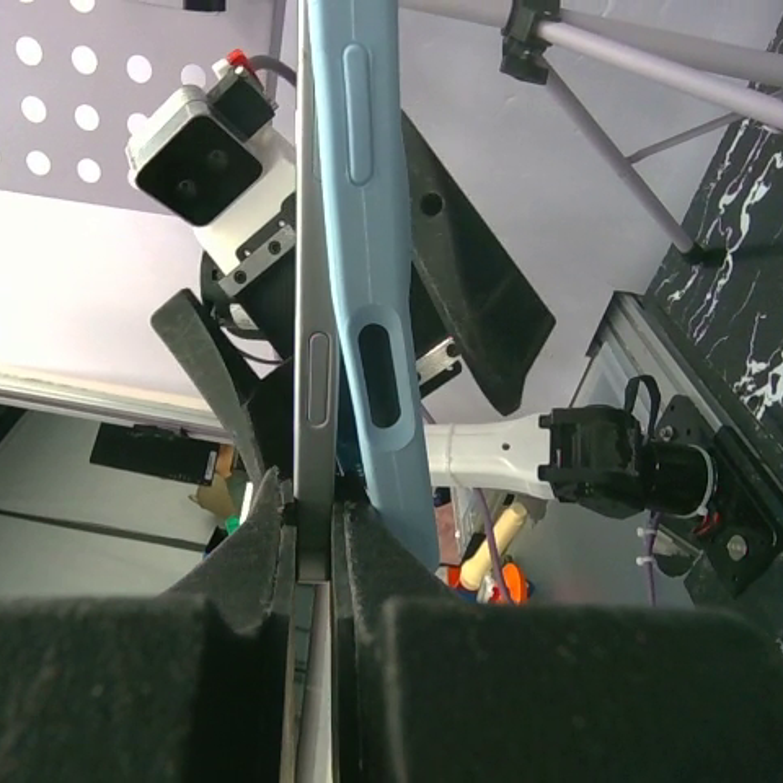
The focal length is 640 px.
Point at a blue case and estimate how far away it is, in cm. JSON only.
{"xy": [351, 31], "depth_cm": 9.2}
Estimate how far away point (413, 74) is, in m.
0.668
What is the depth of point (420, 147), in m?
0.224
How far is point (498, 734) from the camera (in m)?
0.030
